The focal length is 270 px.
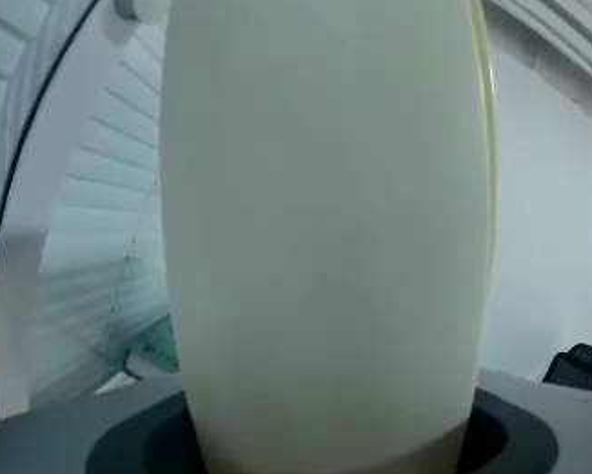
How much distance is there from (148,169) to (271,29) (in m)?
0.27

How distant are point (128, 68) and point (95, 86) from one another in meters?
0.07

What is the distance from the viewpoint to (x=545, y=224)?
1.37 meters

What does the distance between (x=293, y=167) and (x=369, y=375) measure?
2.04 inches

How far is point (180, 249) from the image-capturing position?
6.4 cm

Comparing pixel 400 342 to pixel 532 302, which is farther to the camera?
pixel 532 302

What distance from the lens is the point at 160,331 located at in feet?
1.21

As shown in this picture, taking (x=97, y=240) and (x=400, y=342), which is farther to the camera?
(x=97, y=240)

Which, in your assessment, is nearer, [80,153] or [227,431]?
[227,431]

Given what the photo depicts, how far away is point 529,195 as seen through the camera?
4.425ft

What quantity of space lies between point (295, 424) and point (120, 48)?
0.647ft

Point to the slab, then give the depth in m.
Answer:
(327, 200), 0.058 m

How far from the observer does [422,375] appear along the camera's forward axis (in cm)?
6.0

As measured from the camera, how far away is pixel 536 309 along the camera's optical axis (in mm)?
1436

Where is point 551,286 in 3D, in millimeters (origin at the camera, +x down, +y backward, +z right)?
(359, -1423, 1750)

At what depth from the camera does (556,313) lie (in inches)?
57.10

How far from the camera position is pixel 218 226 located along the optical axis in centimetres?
6.2

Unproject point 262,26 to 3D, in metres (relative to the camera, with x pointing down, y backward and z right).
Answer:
(-0.050, -0.055, -0.009)
